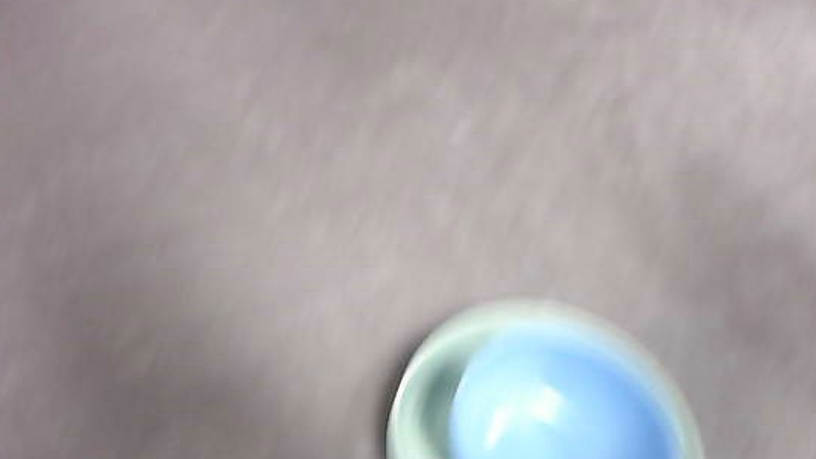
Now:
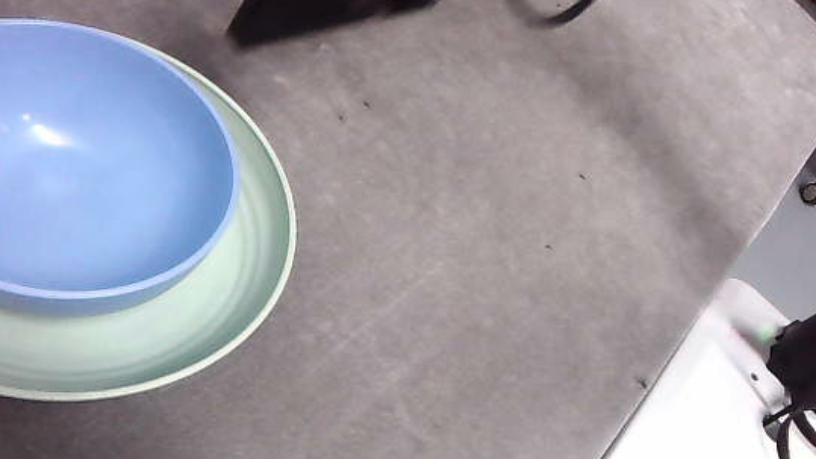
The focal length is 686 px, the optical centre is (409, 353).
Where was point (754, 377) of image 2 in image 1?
out of view
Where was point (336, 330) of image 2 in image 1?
out of view
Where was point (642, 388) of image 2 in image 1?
out of view
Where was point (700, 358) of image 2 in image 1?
out of view
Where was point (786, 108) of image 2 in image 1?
out of view
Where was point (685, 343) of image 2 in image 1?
out of view
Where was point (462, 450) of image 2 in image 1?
out of view
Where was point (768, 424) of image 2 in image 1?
out of view
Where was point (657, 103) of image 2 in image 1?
out of view
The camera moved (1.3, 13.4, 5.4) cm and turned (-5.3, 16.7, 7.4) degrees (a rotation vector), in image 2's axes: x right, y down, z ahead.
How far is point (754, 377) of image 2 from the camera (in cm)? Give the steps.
Same point in image 1: out of view, so can't triangulate
Depth ~ 48.4 cm
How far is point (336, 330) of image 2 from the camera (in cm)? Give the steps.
Same point in image 1: out of view, so can't triangulate
Depth ~ 35.9 cm
